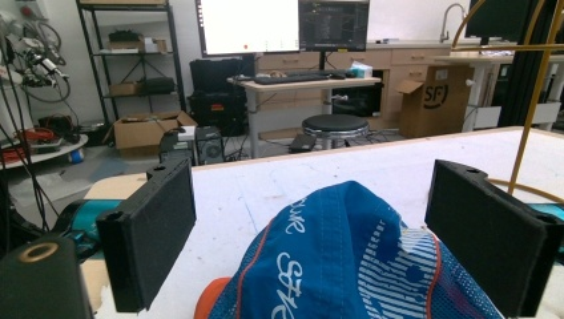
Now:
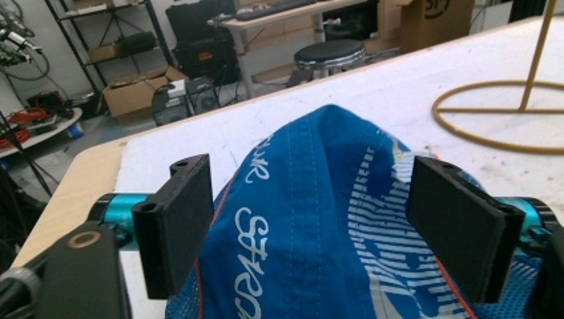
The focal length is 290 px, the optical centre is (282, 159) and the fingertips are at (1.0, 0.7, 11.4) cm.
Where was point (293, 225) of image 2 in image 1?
[322, 273]
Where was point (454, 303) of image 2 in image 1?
out of view
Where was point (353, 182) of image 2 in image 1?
[365, 247]
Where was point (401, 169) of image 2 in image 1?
[405, 241]
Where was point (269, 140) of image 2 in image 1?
[303, 201]
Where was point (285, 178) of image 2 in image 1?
[317, 234]
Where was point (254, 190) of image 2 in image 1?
[293, 240]
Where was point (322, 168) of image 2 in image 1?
[346, 230]
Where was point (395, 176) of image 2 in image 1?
[401, 246]
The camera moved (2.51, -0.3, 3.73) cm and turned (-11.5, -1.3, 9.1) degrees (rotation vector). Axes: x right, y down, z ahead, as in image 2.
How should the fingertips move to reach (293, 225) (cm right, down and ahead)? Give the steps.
Same point in image 1: (322, 273)
Lens distortion: small
Without the rotation = (322, 273) rotated by (11.5, 1.3, -9.1) degrees = (339, 203)
Shift in x = 339 - 293 = 46 px
Pixels from centre = 339 - 282 = 57 px
Depth = (focal length * move right - pixels from centre * move ahead) / shift = (290 * 2.51 - 57 * 3.73) / 46 = (727.9 - 212.61) / 46 = 515.29 / 46 = 11.2 cm
Right of the camera = (x - centre x) * depth / focal length = (293 - 282) * 11.2 / 290 = 0.4 cm
Down from the camera = (y - centre y) * depth / focal length = (225 - 159) * 11.2 / 290 = 2.5 cm
From the fingertips = (right, down, depth) - fingertips = (0.4, 2.5, 11.2) - (1.0, 0.7, 11.4) = (-0.6, 1.8, -0.2) cm
Would closing now pinch that exact spot? maybe
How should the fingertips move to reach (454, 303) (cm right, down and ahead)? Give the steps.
Same point in image 1: out of view, so can't triangulate
Depth ~ 13.1 cm
Right of the camera ~ 7.9 cm
Down from the camera ~ 6.6 cm
From the fingertips = (right, down, depth) - fingertips = (7.9, 6.6, 13.1) - (1.0, 0.7, 11.4) = (6.9, 5.9, 1.7) cm
Would closing now pinch that exact spot? no
